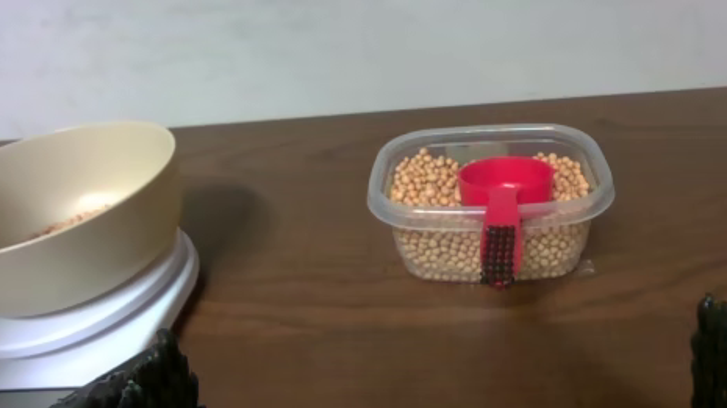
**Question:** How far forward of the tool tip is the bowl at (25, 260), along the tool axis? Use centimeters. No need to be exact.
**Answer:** 15 centimeters.

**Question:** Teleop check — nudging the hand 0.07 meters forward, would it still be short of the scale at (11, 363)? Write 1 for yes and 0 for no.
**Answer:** 1

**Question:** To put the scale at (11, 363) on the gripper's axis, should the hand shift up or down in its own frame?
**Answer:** Down.

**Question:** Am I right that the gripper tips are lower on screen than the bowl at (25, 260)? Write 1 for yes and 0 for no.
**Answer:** 1.

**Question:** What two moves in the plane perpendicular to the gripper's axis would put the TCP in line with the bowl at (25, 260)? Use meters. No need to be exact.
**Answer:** Left 0.21 meters, down 0.07 meters.

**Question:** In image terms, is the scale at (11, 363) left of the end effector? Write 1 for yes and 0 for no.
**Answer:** 1

